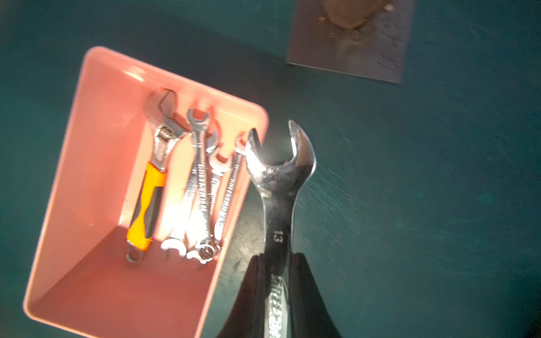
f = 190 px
The surface at (100, 264) sits 8.8 inches from the camera.
The surface at (355, 120) is farther from the camera than the surface at (298, 294) by 7.0 inches.
Measured from the camera, the surface at (363, 139) is 9.7 inches away.
The z-distance from the camera to the surface at (102, 78) is 6.5 inches.
Measured point to point, the surface at (384, 66) and the surface at (355, 120) are 2.8 inches apart.
From the surface at (298, 294) to the surface at (102, 78) it is 8.5 inches.
The surface at (100, 264) and the surface at (351, 275) are 12.2 inches apart.
Relative to the camera, the surface at (351, 275) sits at a depth of 10.4 inches.
